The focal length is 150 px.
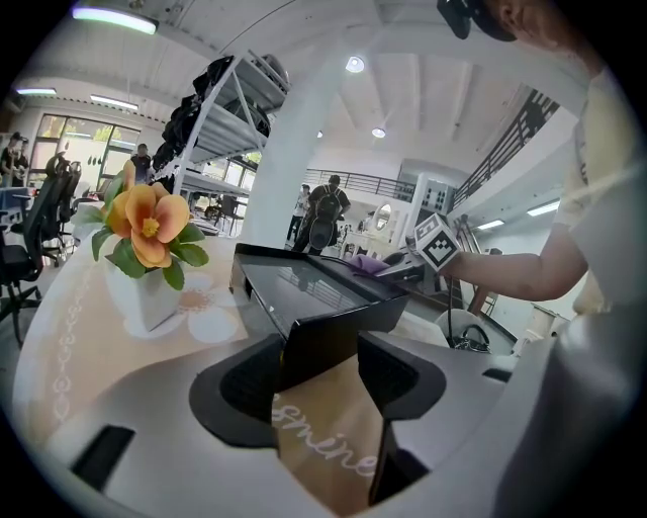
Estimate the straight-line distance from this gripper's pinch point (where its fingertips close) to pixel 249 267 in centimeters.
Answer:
14.3

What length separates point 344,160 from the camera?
440.5 cm

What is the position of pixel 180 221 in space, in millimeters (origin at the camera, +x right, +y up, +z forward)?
(-97, 26, 82)

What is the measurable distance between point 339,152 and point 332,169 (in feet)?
2.01

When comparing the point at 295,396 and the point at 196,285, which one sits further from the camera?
the point at 196,285

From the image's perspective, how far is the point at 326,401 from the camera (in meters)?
0.11

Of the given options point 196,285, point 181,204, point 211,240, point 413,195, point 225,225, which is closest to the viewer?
point 181,204

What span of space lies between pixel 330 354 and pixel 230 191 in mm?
1250

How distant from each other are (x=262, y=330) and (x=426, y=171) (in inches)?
210.55

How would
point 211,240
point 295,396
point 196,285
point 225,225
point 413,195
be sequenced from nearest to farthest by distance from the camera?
1. point 295,396
2. point 196,285
3. point 211,240
4. point 225,225
5. point 413,195

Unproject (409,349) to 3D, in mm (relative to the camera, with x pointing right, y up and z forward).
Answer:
(51, -51, 72)

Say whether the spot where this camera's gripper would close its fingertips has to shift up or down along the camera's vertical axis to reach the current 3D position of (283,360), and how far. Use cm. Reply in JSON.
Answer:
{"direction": "down", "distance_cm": 2.0}

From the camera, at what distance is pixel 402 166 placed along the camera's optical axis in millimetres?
3814

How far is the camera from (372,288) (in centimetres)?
22.0

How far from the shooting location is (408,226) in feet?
12.65

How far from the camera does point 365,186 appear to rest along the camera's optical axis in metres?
4.48

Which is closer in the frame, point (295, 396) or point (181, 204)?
point (181, 204)

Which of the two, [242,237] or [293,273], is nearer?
[293,273]

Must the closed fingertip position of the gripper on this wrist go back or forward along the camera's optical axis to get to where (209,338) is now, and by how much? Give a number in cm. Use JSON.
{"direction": "forward", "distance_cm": 2.2}

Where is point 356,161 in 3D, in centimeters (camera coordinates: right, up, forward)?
(113.2, 307.7, 426.9)

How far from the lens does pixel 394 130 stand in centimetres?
343.7

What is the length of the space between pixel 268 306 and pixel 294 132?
3.546 ft

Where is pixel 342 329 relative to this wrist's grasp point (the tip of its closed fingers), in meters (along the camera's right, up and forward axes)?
(0.011, -0.009, 0.018)

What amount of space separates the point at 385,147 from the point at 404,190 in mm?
1441

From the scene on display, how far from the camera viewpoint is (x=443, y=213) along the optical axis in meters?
3.68

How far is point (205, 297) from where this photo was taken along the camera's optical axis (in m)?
0.19

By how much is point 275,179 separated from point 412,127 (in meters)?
5.00
